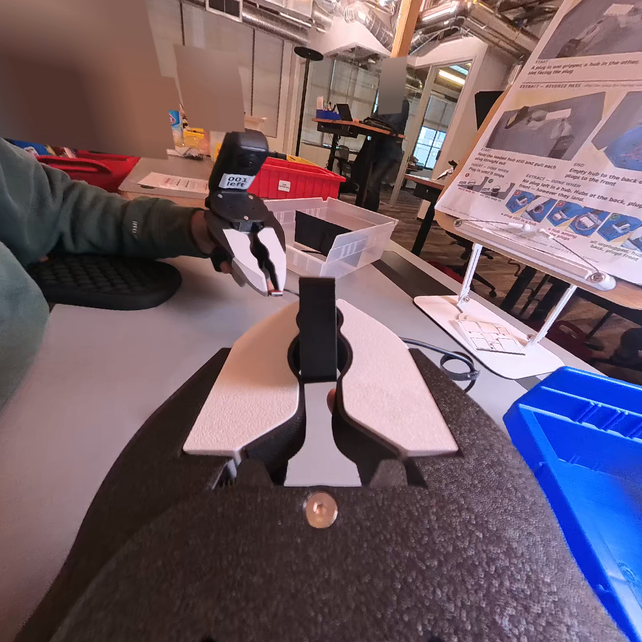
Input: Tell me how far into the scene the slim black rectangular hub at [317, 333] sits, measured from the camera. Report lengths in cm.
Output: 8.2 centimeters from the camera.
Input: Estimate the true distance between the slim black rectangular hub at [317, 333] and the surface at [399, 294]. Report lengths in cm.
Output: Looks like 49.8 centimeters.
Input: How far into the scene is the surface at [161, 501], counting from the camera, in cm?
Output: Maybe 5.4 centimeters.
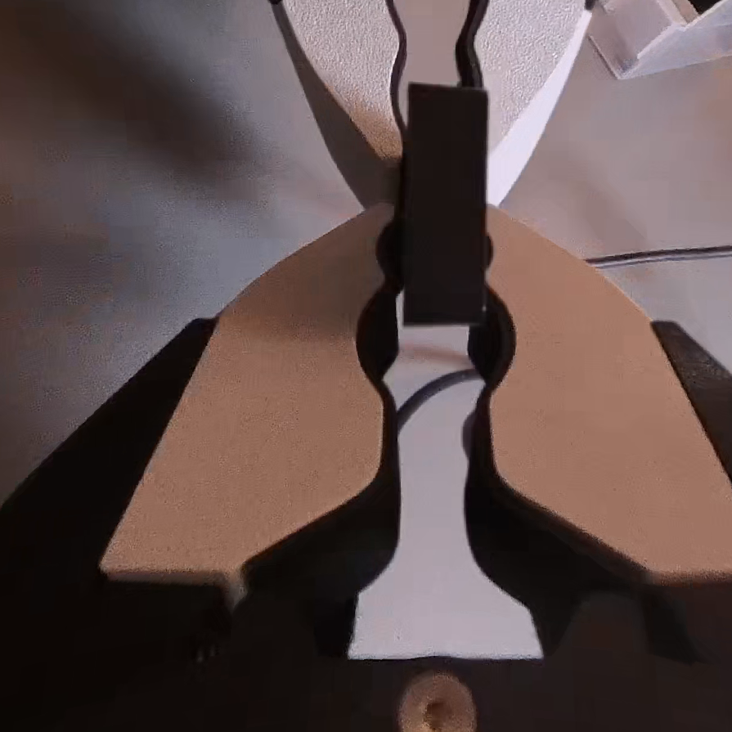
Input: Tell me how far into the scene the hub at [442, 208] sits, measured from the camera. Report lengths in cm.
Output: 8.0 centimeters from the camera.
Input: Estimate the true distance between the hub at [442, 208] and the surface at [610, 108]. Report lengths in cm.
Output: Looks like 29.3 centimeters.
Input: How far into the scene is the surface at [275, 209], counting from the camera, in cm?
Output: Maybe 21.3 centimeters.
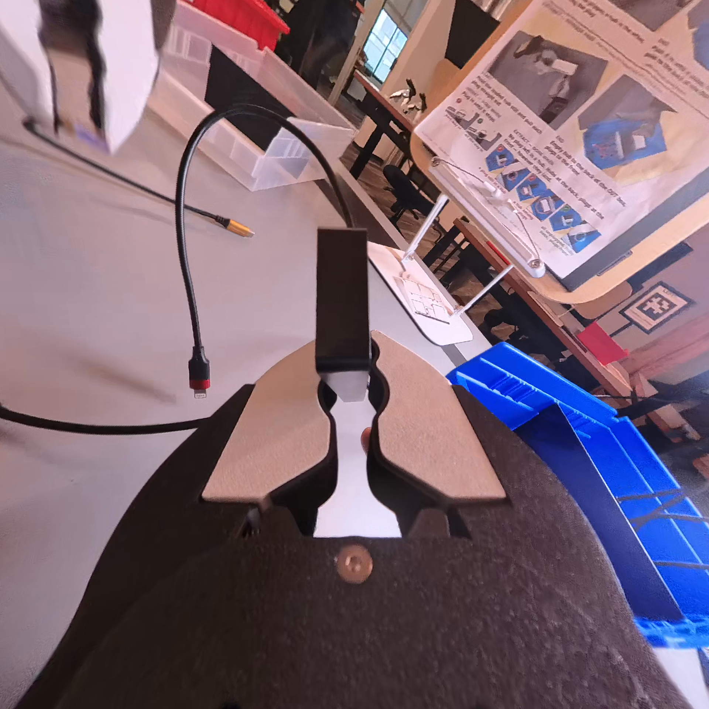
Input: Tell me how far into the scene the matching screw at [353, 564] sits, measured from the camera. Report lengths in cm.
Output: 5.2 centimeters from the camera.
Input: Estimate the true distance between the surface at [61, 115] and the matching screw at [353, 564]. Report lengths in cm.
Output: Looks like 21.0 centimeters.
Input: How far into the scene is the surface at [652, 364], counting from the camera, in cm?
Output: Maybe 194.3 centimeters.
